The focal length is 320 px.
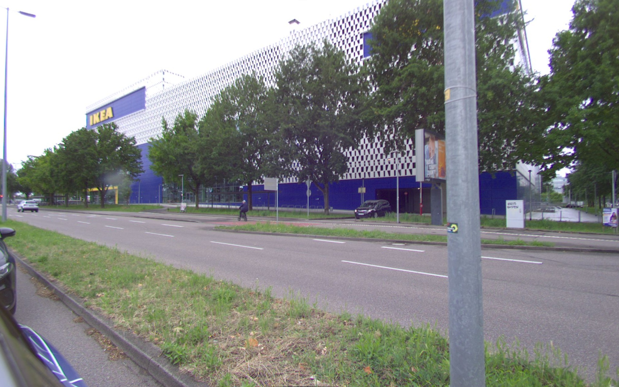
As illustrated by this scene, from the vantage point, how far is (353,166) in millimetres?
44980

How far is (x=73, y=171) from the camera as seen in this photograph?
53614mm

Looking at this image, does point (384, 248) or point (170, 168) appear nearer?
point (384, 248)

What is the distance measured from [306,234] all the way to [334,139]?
14.1 meters

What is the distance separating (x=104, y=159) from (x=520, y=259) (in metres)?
63.6

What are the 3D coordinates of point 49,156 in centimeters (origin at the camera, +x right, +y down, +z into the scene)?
(-6010, -815, 7584)

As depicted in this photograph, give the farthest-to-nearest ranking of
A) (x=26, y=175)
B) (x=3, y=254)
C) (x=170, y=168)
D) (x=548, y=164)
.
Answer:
(x=26, y=175)
(x=170, y=168)
(x=548, y=164)
(x=3, y=254)

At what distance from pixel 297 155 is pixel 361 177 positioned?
18065 mm

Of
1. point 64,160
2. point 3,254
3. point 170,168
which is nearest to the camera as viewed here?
point 3,254

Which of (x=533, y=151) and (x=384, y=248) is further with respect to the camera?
(x=533, y=151)

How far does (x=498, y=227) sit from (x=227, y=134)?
1091 inches

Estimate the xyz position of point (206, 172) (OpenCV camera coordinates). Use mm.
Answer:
(-11501, -2314, 37846)

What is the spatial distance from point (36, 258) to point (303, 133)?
2552 centimetres

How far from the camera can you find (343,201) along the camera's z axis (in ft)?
151

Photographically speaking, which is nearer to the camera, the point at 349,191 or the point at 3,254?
the point at 3,254

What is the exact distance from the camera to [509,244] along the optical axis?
37.2 feet

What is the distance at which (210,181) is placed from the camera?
47.2 m

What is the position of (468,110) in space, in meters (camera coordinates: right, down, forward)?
(0.96, -0.47, 1.88)

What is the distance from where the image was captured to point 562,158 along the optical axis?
22.6m

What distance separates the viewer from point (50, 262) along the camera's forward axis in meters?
6.79

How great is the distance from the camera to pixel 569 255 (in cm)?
960

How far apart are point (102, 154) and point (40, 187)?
3081 cm

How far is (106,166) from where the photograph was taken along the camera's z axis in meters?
54.5
